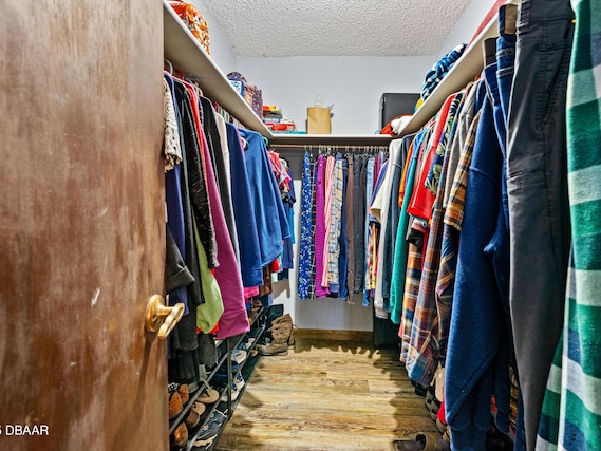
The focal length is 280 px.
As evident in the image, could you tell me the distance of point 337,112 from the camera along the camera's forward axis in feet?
7.78

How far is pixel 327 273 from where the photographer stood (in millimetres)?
1973

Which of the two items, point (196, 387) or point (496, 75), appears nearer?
point (496, 75)

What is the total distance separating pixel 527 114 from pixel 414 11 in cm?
178

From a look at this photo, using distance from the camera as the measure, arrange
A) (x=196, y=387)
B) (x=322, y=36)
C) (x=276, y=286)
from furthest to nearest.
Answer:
(x=276, y=286), (x=322, y=36), (x=196, y=387)

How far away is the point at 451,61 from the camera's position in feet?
4.07

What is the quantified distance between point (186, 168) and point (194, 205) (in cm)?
11

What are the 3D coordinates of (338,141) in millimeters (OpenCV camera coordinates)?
(288, -640, 2128)

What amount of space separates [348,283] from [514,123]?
5.28 feet

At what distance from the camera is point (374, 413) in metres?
1.55

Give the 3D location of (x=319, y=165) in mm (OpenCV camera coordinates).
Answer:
(139, -440, 2054)

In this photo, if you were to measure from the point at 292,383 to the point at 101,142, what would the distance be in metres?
1.81

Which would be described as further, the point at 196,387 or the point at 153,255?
the point at 196,387

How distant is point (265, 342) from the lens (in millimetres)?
2235

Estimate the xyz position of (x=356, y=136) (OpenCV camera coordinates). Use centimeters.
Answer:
(40, -63, 200)

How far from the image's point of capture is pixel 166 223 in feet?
2.27

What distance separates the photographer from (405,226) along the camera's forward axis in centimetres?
116

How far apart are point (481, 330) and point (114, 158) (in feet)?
2.62

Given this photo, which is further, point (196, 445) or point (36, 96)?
point (196, 445)

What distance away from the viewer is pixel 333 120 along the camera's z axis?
238 cm

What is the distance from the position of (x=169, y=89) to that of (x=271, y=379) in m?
1.78

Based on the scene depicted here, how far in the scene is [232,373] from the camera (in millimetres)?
1699

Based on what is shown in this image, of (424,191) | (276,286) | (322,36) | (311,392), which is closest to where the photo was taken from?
(424,191)
